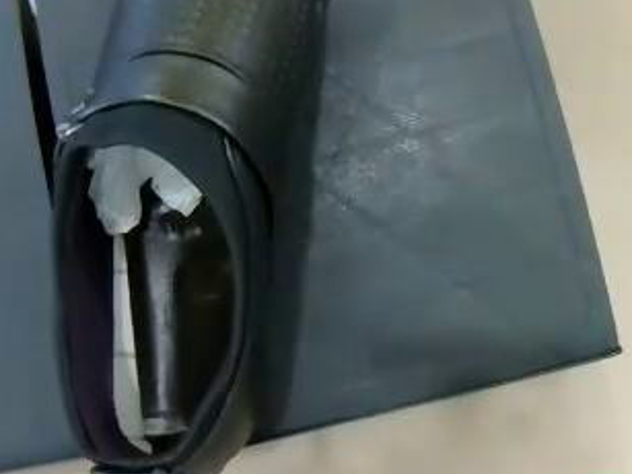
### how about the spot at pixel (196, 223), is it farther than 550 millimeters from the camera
no

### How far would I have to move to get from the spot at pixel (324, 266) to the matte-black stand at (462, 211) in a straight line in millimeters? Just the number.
61

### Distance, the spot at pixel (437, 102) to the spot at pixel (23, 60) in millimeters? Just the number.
189

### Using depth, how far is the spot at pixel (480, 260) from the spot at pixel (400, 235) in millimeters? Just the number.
34

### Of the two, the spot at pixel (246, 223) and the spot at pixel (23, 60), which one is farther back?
spot at pixel (23, 60)

